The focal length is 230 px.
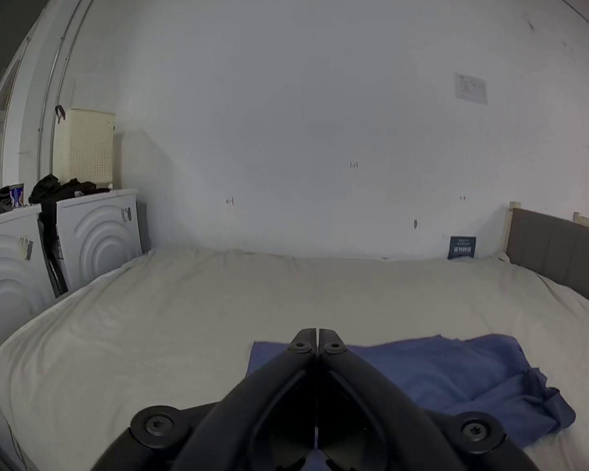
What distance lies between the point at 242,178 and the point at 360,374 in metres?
1.202

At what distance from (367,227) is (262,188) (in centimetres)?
57.4

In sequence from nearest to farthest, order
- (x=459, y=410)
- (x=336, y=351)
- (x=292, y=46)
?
(x=336, y=351) < (x=459, y=410) < (x=292, y=46)

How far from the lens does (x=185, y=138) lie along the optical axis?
1.183m

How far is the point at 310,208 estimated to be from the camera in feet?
3.797

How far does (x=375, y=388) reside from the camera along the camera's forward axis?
6.0cm

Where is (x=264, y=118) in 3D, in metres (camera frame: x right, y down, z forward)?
(-0.164, -0.595, 1.090)

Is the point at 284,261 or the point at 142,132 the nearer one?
the point at 284,261

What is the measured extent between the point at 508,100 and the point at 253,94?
1.492m

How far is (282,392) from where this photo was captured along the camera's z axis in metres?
0.065

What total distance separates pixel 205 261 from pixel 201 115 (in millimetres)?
808

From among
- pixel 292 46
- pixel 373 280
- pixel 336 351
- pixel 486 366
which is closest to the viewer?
pixel 336 351

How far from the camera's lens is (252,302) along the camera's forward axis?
0.697 meters

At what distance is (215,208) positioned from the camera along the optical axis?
124.4 centimetres

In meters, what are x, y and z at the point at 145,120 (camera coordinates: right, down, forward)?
(-0.992, -0.725, 1.200)

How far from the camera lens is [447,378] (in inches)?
13.37

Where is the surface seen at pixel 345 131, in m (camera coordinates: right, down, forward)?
(0.243, -0.511, 1.041)

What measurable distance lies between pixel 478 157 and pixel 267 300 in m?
1.262

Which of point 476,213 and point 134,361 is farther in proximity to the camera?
point 476,213

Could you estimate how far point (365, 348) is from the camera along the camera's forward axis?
47.8cm

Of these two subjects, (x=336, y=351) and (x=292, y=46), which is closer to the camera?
(x=336, y=351)

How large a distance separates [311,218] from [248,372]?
85.5cm

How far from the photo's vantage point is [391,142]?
3.329ft
